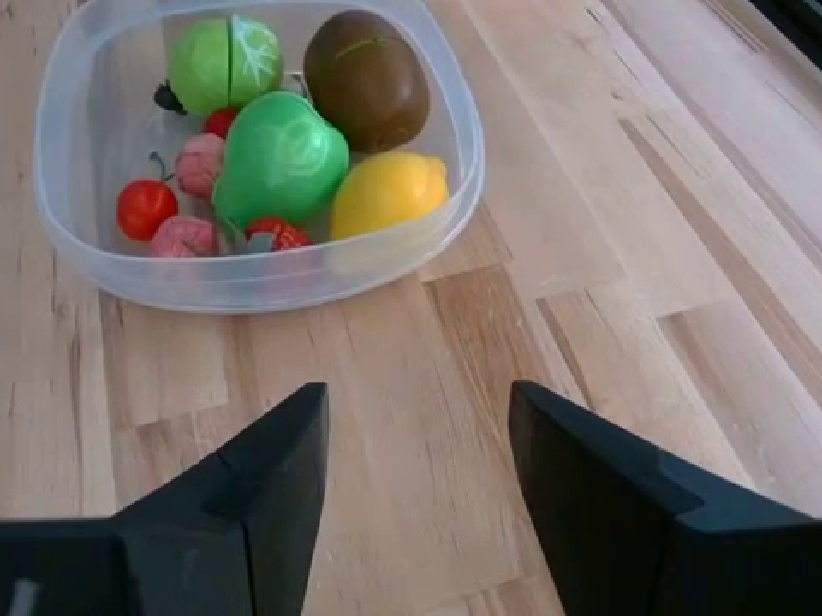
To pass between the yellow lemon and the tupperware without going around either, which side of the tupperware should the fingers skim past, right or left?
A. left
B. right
B
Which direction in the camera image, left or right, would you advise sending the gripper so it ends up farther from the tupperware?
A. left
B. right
B
